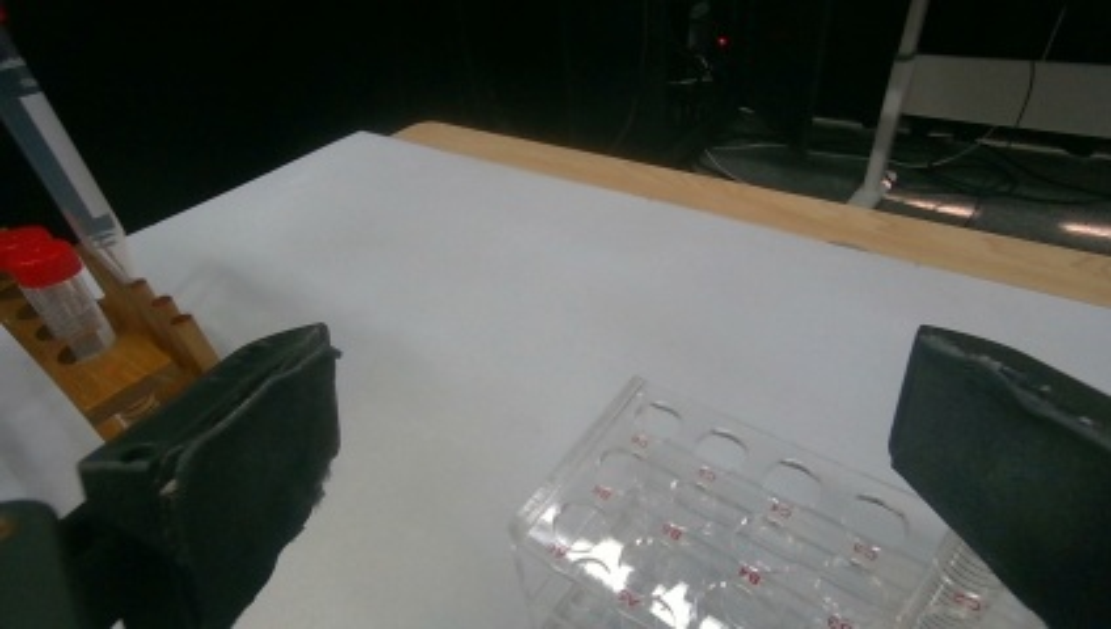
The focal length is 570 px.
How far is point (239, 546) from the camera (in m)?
0.064
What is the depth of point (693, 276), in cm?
38.9
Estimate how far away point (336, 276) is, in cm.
43.5
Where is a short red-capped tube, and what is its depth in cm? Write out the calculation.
Location: (43, 263)
Opposite edges: (38, 313), (85, 283)
Size in pixels = sqrt((85 - 38)^2 + (313 - 283)^2) = 56 px
Actual size: about 2.3 cm
Depth = focal length * actual size / size in pixels = 570 * 2.3 / 56 = 23.4 cm
